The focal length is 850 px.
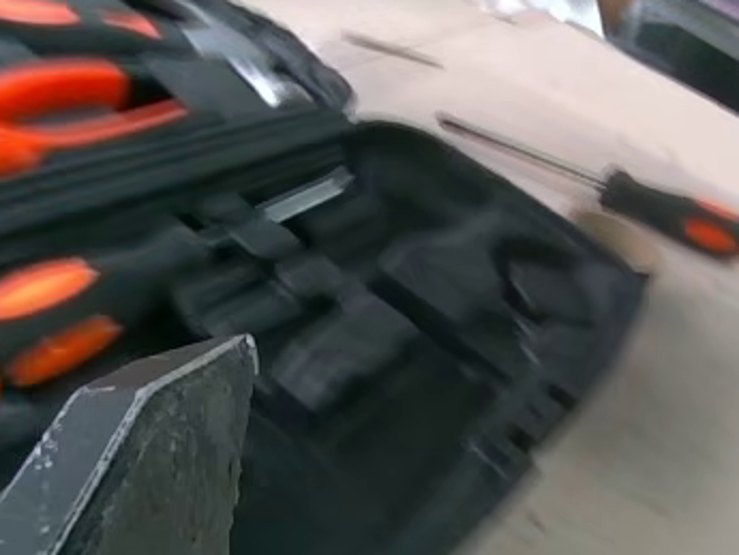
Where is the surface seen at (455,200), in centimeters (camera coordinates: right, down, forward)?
(3.6, -3.2, 34.5)

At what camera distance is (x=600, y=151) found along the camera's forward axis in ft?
1.65

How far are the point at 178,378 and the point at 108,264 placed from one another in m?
0.15

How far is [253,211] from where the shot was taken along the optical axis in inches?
10.95

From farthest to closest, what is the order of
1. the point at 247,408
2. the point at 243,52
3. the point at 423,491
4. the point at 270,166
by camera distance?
the point at 243,52 → the point at 270,166 → the point at 423,491 → the point at 247,408

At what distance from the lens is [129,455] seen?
6.9 cm

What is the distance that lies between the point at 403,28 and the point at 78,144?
33.9 centimetres

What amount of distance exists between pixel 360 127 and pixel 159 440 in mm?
280

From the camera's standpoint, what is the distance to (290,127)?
1.057 ft

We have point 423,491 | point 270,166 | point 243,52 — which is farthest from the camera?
point 243,52

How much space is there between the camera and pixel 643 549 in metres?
0.24

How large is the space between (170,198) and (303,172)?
0.06 m

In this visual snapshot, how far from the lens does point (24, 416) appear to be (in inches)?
7.01

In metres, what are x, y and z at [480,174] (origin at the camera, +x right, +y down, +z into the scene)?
(0.046, -0.043, 0.348)

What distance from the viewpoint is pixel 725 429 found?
0.31 metres

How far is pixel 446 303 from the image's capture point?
277 millimetres

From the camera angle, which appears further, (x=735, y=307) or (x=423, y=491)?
(x=735, y=307)

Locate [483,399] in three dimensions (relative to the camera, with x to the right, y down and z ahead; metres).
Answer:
(0.034, 0.037, 0.250)

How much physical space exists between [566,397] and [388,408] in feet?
0.18

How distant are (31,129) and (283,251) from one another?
0.275 feet

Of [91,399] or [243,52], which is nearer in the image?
[91,399]

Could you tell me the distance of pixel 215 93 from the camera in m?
0.33
